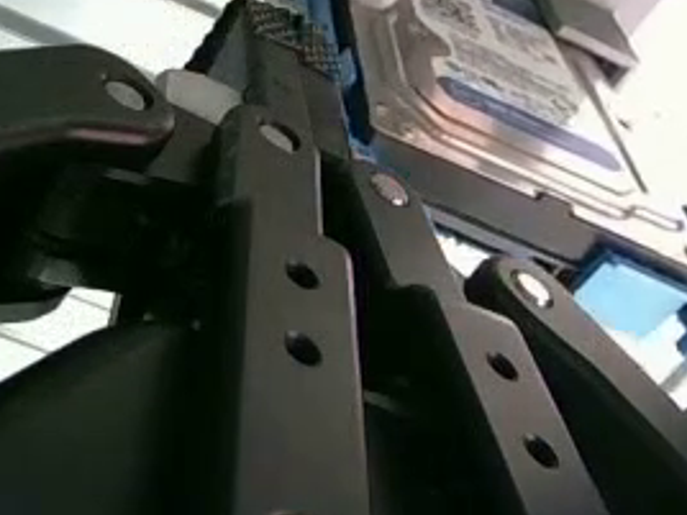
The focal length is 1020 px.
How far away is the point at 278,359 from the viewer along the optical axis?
0.270 ft

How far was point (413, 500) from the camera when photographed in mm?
88

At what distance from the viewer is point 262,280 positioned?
0.297ft

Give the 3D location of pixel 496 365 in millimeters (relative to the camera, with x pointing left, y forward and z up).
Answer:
(-14, 101, -10)

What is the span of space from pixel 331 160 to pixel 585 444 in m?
0.043

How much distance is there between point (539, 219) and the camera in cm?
25.6

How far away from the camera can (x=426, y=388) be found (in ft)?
0.325

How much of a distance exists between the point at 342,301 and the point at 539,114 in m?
0.206

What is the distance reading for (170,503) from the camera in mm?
75

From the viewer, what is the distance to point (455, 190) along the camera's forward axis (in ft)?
0.813

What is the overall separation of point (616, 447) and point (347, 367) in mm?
36

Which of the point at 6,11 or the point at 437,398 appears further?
the point at 6,11

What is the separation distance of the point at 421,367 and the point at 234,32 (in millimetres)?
74

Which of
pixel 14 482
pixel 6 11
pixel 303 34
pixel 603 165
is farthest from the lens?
pixel 6 11

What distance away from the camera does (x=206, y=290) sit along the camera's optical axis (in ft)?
0.313

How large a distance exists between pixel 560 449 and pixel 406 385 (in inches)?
0.67

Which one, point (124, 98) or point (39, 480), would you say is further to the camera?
point (124, 98)

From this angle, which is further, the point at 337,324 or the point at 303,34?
the point at 303,34

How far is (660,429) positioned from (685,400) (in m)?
0.449

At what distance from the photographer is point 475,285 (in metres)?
0.123

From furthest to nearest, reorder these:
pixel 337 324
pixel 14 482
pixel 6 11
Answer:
pixel 6 11 > pixel 337 324 > pixel 14 482

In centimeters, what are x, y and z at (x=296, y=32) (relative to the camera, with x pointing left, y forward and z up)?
(0.8, 16.1, 3.6)

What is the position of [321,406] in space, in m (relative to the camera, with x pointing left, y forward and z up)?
(0.002, 0.081, -0.011)
